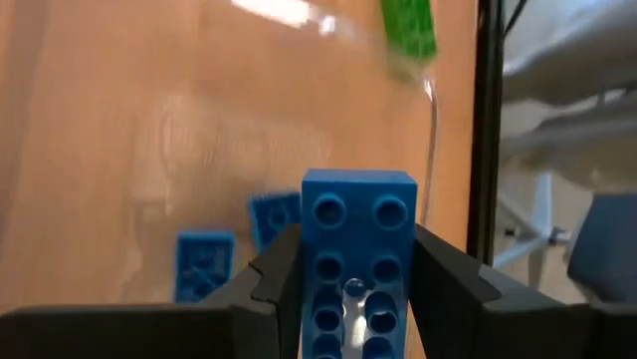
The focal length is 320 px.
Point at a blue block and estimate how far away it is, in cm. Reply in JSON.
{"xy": [204, 247], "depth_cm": 19.6}
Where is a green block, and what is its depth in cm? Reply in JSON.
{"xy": [408, 19], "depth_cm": 28.9}
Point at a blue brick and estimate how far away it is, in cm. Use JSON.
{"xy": [275, 207], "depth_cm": 21.4}
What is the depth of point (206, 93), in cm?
21.8
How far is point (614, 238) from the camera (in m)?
0.840
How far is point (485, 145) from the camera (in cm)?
32.6
